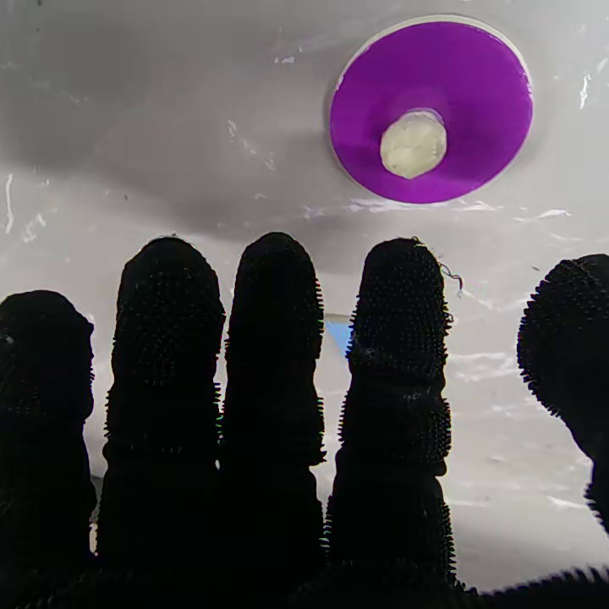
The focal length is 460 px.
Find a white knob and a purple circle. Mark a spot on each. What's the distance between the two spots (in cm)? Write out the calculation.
White knob: pixel (414, 138), depth ≈ 9.8 cm
Purple circle: pixel (440, 66), depth ≈ 9.3 cm
Offset in the image plane ≈ 1.4 cm
Depth offset = 9.8 - 9.3 = 0.5 cm
Straight-line distance = sqrt(offset in the image plane^2 + depth offset^2) = sqrt(1.4^2 + 0.5^2) = 1.5 cm
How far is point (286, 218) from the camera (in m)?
0.141
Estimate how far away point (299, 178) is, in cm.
12.8
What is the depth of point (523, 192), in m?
0.111
